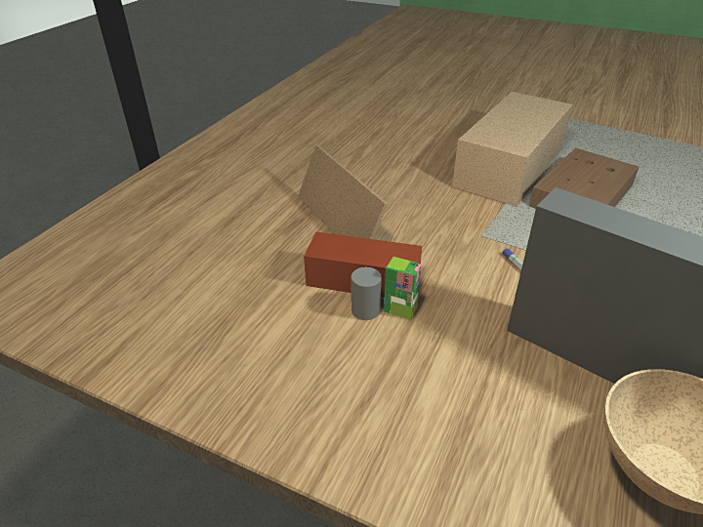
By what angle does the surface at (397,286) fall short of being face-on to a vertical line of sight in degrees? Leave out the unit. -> 90
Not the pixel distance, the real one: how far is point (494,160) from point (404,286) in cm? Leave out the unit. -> 28.5
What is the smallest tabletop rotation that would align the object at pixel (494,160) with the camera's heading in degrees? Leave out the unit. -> 34
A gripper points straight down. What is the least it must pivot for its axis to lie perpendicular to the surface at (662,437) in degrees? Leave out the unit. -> 45
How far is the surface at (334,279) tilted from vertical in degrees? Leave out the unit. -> 0
